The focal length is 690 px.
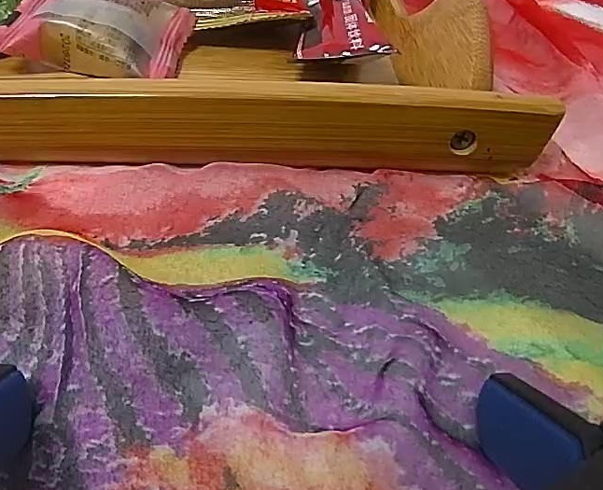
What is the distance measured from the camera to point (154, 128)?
7.67 inches

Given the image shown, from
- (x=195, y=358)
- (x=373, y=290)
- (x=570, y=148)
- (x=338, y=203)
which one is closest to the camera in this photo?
(x=195, y=358)

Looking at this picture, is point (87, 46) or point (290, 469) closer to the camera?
point (290, 469)

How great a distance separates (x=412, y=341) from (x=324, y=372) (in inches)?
0.89

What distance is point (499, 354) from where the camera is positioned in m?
0.163

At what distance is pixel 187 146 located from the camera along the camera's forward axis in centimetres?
19.9

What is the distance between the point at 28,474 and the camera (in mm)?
130

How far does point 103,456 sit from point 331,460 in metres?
0.047

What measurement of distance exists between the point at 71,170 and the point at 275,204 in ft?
0.208

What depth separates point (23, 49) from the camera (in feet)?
0.733

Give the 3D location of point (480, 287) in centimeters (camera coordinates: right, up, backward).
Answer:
(4.7, -1.1, -17.9)

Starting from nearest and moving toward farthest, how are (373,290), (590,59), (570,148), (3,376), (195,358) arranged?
(3,376) → (195,358) → (373,290) → (570,148) → (590,59)

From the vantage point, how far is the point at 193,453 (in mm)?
139

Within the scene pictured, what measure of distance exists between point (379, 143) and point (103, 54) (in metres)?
0.098

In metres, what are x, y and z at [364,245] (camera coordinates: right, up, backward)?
(0.017, 0.000, -0.186)

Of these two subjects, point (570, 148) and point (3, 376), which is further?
point (570, 148)

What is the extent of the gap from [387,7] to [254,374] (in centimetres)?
19.4

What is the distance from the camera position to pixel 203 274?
17.5 centimetres

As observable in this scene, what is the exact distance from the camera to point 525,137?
20.2cm

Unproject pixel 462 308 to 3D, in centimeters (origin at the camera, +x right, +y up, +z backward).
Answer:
(4.1, -1.6, -17.3)

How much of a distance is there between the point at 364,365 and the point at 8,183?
11.7cm

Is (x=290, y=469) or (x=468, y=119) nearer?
(x=290, y=469)

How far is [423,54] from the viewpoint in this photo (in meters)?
0.239
